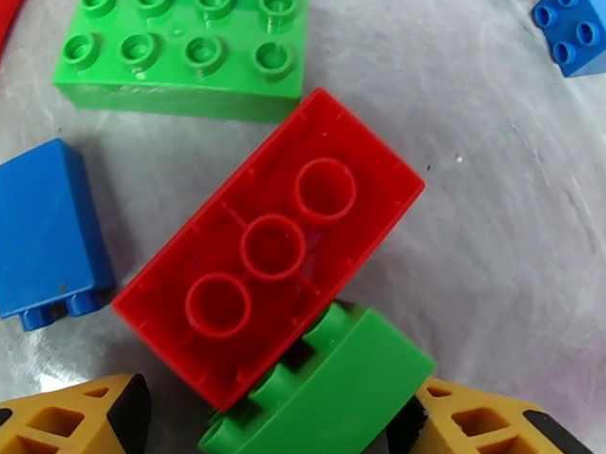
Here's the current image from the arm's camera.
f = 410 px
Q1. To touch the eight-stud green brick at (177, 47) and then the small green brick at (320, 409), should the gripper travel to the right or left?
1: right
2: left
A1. 1: right

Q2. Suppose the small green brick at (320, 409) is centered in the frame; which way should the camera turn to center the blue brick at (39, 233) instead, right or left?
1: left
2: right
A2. 1: left

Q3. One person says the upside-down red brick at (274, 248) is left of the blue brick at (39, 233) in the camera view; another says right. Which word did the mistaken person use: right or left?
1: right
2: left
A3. 2: left

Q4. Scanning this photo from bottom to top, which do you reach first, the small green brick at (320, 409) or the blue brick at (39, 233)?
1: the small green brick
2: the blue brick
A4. 1: the small green brick

